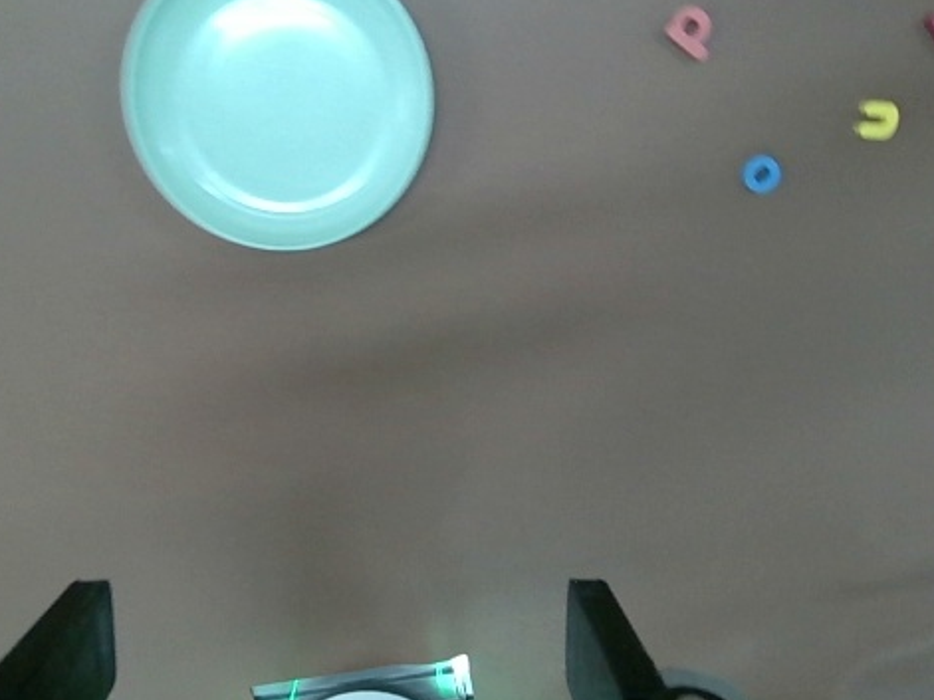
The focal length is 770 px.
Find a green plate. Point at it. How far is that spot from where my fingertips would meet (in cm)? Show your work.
Where the fingertips would meet: at (342, 596), depth ≈ 16.4 cm
Green plate: at (280, 94), depth ≈ 51.0 cm
Ahead = object depth - fingertip depth = 51.0 - 16.4 = 34.6 cm
Right of the fingertips ≈ -6.3 cm
Down from the fingertips ≈ -20.3 cm
Distance = sqrt(ahead^2 + right^2 + down^2) = sqrt(34.6^2 + (-6.3)^2 + (-20.3)^2) = 40.6 cm
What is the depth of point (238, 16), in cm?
49.4
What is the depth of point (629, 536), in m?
0.63
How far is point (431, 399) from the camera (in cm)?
59.0
